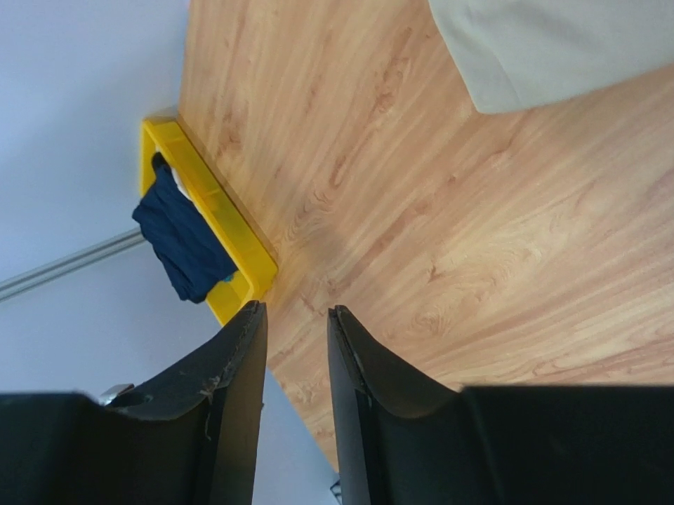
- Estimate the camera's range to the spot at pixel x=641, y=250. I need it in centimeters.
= 33.0
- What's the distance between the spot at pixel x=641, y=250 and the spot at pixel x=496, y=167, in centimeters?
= 11.7
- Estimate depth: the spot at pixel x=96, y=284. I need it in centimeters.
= 99.2
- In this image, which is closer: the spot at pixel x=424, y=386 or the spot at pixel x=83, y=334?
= spot at pixel x=424, y=386
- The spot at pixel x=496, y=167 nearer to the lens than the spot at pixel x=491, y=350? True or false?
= True.
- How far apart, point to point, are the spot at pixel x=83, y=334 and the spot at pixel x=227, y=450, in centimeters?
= 103.0
